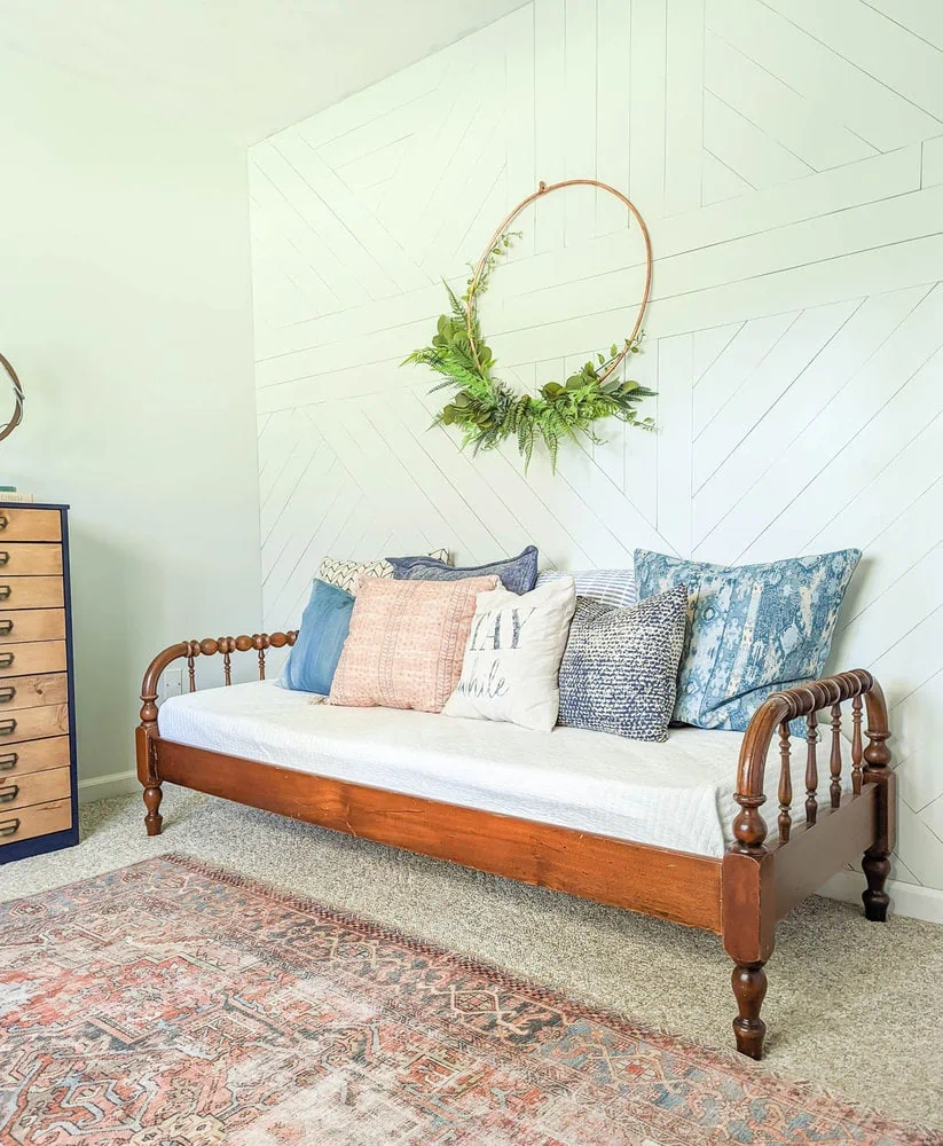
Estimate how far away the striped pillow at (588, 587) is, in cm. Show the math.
Edge pixels: (537, 586), (636, 586)
Physical size ≈ 30.3 cm
Apparent size = 636 - 537 = 99 px
Focal length ≈ 880 px
Depth = focal length · physical size / apparent size = 880 · 30.3 / 99 = 269.3 cm
